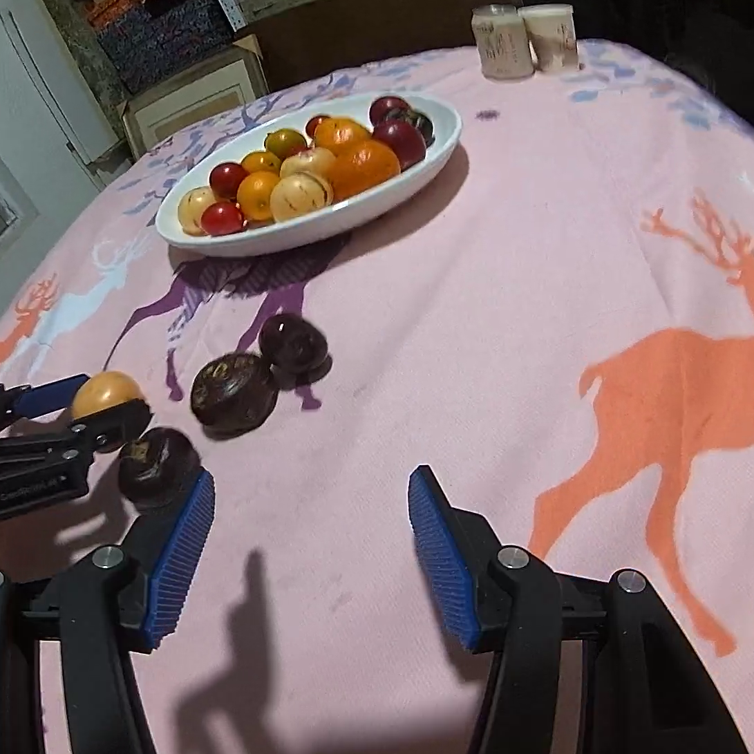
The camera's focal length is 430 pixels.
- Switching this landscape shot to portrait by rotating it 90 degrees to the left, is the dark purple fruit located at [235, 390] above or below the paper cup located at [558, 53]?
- Below.
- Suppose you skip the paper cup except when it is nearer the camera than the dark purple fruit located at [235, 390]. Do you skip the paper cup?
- Yes.
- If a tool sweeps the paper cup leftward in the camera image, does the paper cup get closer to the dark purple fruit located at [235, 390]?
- Yes.
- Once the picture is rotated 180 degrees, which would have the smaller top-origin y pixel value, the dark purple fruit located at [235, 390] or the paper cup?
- The dark purple fruit.
